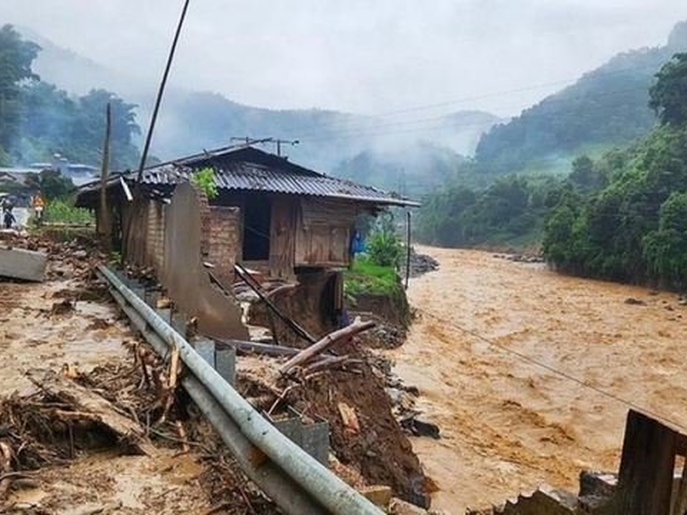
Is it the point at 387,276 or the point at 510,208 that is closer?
the point at 387,276

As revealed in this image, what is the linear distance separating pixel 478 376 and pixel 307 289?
5.75 m

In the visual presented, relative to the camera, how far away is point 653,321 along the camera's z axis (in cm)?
2427

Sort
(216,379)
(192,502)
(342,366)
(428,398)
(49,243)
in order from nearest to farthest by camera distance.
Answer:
(192,502) → (216,379) → (342,366) → (428,398) → (49,243)

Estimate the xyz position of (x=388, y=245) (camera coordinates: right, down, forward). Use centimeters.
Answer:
(221, -59, 2942)

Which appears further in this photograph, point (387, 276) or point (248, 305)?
point (387, 276)

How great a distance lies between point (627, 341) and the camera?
2089 centimetres

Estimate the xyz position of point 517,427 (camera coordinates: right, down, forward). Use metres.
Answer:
(3.89, 3.80, 13.42)

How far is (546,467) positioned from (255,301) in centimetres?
611

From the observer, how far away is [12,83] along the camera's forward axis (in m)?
57.9

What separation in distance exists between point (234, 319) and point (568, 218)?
3806 cm

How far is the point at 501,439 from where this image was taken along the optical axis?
12473 mm

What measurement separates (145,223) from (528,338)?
15.4 metres

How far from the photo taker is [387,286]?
73.9 feet

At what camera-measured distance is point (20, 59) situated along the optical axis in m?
70.8

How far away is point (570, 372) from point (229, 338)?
1395cm

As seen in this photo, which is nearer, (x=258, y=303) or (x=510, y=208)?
(x=258, y=303)

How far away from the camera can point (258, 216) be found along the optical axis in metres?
15.1

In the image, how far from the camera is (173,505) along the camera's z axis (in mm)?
2616

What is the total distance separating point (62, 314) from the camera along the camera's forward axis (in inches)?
295

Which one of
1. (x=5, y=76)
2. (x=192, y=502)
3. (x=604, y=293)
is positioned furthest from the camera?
(x=5, y=76)

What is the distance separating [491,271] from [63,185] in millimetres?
29295

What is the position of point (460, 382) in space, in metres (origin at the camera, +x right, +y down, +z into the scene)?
(3.24, 3.48, 16.71)
